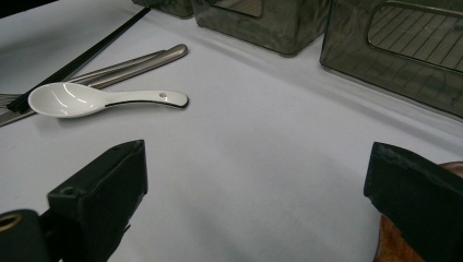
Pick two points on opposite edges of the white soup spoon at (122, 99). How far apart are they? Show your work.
True size ≈ 13.3 cm
Opposite edges: (28, 99), (188, 99)
Size in pixels = 188 - 28 = 160 px
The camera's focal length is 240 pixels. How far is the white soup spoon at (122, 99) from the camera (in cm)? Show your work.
Distance from the camera = focal length × true size / size in pixels = 240 × 13.3 / 160 = 19.9 cm
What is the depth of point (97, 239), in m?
0.062
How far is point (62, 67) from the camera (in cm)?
27.4
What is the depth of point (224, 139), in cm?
17.2
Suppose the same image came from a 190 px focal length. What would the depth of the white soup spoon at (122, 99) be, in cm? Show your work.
Distance from the camera = focal length × true size / size in pixels = 190 × 13.3 / 160 = 15.8 cm
